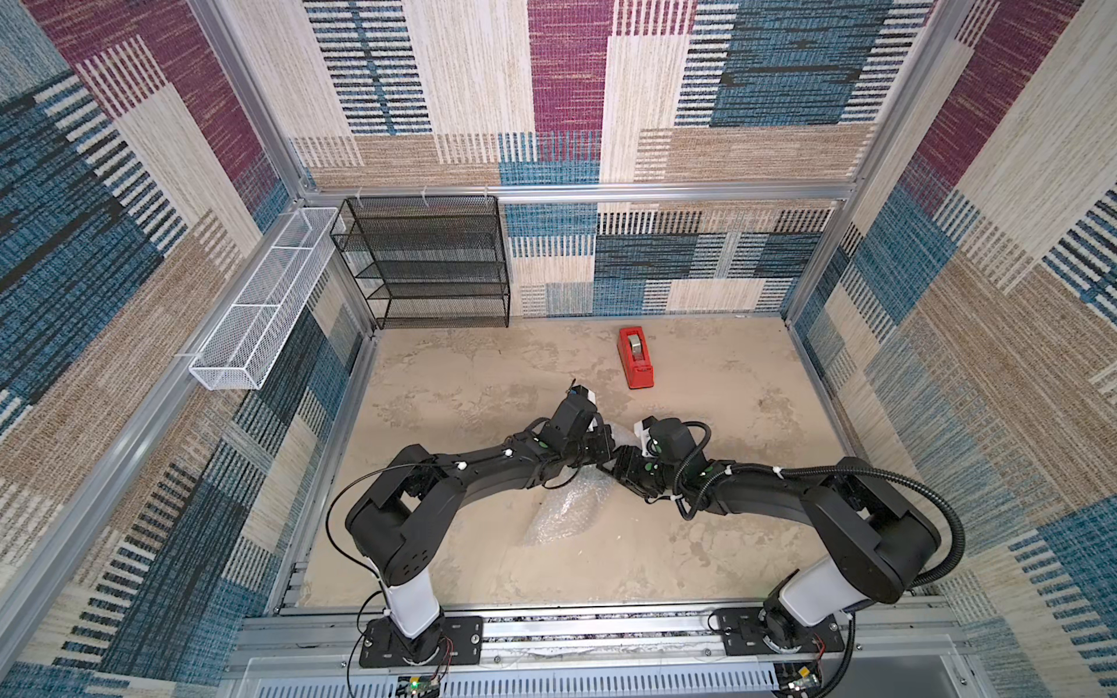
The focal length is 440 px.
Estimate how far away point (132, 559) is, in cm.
58.0
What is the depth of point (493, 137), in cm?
87.7
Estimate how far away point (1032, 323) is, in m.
0.618
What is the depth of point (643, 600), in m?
0.801
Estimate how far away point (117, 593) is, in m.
0.561
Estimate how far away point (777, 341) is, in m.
1.180
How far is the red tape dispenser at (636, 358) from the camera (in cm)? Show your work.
True span: about 16.5 cm
Endpoints: (627, 326), (644, 389)
Span in the image = sqrt((644 - 627)^2 + (389 - 326)^2) = 65 px
Depth = focal length * true span / span in the image = 440 * 16.5 / 65 = 111.7 cm
